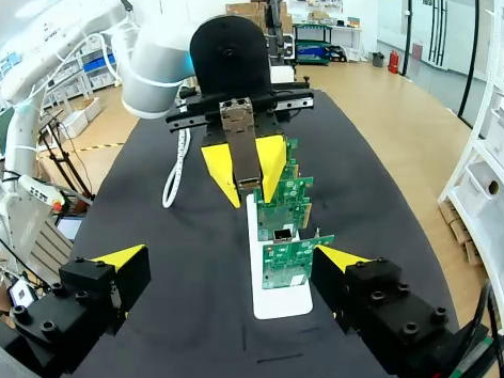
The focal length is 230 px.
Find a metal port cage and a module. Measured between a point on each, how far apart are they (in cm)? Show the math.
Metal port cage: at (282, 234), depth ≈ 18.5 cm
Module: at (245, 151), depth ≈ 11.2 cm
Difference across the image ≈ 7.2 cm
Depth difference = 18.5 − 11.2 = 7.3 cm
Straight-line distance = √(difference across the image² + depth difference²) = √(7.2² + 7.3²) = 10.3 cm
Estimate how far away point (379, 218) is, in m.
0.34
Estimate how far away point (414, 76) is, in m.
2.99
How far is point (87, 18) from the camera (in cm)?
40.9
